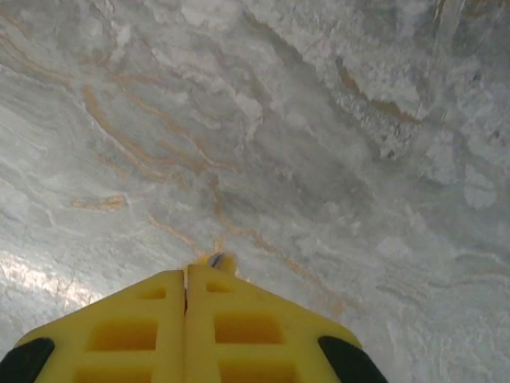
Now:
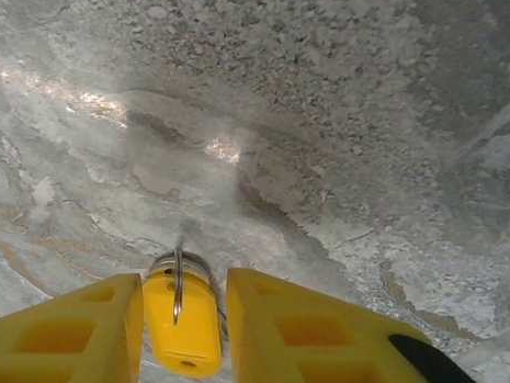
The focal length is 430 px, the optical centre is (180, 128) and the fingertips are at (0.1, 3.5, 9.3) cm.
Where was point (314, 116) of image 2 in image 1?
out of view
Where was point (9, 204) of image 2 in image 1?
[99, 50]
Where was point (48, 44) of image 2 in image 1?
out of view
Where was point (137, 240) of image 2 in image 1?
[180, 66]
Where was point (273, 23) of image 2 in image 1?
out of view
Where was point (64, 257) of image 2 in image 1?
[128, 91]
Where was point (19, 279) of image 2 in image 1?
[90, 121]
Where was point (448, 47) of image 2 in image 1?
out of view
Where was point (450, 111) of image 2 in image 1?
out of view
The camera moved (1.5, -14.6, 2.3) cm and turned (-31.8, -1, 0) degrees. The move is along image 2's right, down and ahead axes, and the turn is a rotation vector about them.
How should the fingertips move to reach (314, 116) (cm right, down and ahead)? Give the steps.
Match in image 1: out of view, so can't triangulate
Estimated depth ≈ 8.8 cm
Right of the camera = (x − centre x) × depth ÷ focal length = (314 − 180) × 8.8 ÷ 430 = 2.7 cm
Down from the camera = (y − centre y) × depth ÷ focal length = (116 − 128) × 8.8 ÷ 430 = -0.2 cm
Offset = (right, down, depth) − fingertips = (2.7, -0.2, 8.8) − (0.1, 3.5, 9.3) = (2.6, -3.7, -0.5) cm
Between the fingers? no
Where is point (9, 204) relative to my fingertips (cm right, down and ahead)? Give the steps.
Match in image 1: (99, 50)
Lens distortion: small
Without the rotation = (99, 50) rotated by (31.8, 1, 0) degrees = (82, -259)
Disparity in y = -259 − 204 = -463 px
Pixels from centre = -259 − 128 = -387 px
Depth = (focal length × move down − pixels from centre × move ahead) ÷ disparity = (430 × (-14.6) − (-387) × 2.3) ÷ (-463) = (-6278 − (-890.1)) ÷ (-463) = -5387.9 ÷ (-463) = 11.6 cm
Right of the camera = (x − centre x) × depth ÷ focal length = (9 − 180) × 11.6 ÷ 430 = -4.6 cm
Down from the camera = (y − centre y) × depth ÷ focal length = (204 − 128) × 11.6 ÷ 430 = 2.1 cm
Offset = (right, down, depth) − fingertips = (-4.6, 2.1, 11.6) − (0.1, 3.5, 9.3) = (-4.7, -1.4, 2.3) cm
Between the fingers? no
